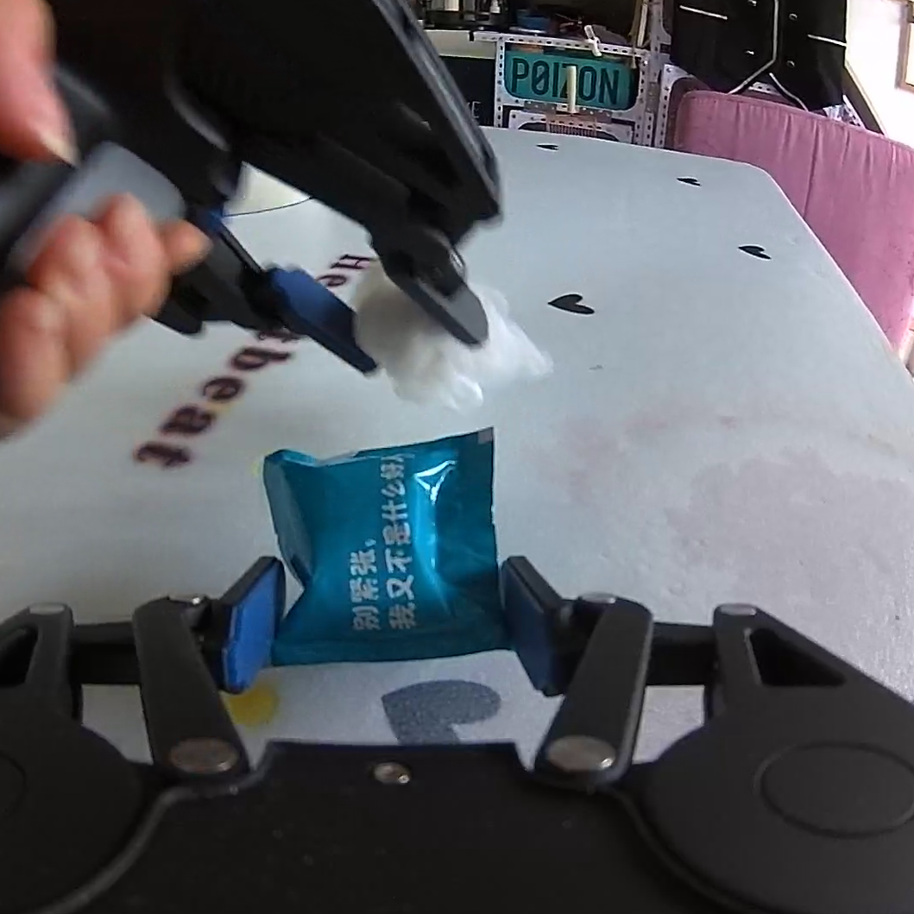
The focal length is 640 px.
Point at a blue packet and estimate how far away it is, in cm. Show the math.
Pixel: (385, 535)
Edge pixels: (375, 450), (391, 660)
Span in the image = √((391 - 375)² + (660 - 450)²) = 211 px
Actual span ≈ 4.8 cm
Distance from the camera = focal length · actual span / span in the image = 640 · 4.8 / 211 = 14.6 cm
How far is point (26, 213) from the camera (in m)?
0.082
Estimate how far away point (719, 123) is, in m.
1.250
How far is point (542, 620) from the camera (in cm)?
10.9
